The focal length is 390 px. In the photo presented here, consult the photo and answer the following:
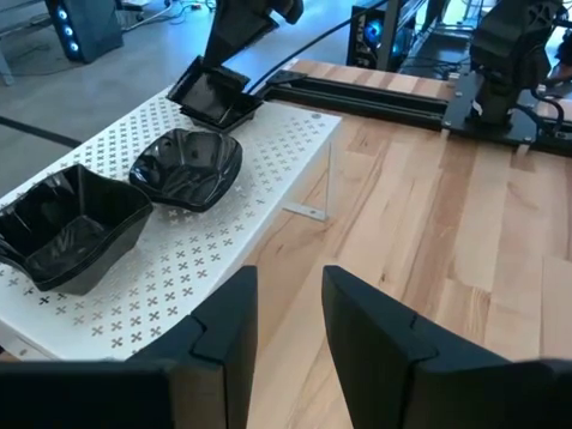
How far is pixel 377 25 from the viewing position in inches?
87.05

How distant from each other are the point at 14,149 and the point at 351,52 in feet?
6.669

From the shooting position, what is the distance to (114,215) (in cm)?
27.0

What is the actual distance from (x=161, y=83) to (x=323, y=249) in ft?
8.425

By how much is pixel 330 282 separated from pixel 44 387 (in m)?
0.072

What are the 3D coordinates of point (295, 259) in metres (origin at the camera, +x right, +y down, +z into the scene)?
(0.010, 0.051, 0.441)

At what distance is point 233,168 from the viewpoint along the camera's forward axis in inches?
11.67

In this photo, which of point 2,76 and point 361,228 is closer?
point 361,228

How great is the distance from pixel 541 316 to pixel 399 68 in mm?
2088

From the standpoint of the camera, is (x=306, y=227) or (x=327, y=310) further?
(x=306, y=227)

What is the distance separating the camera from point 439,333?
6.9 cm

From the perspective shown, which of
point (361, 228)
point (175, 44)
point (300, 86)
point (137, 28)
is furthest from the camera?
point (137, 28)

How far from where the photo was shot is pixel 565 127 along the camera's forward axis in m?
0.598

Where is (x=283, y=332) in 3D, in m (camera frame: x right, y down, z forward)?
(-0.003, 0.114, 0.374)

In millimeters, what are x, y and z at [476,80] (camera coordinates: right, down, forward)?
(330, -232, 699)

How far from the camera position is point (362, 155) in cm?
58.9

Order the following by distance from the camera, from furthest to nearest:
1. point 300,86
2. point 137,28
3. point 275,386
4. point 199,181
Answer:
point 137,28 > point 300,86 > point 275,386 > point 199,181

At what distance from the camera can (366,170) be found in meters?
0.562

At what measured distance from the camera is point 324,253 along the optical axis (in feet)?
1.467

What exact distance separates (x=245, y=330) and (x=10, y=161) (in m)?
2.436

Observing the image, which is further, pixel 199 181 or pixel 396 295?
pixel 396 295

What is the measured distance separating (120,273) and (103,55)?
3.420 m

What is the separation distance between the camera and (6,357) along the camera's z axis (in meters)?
0.346
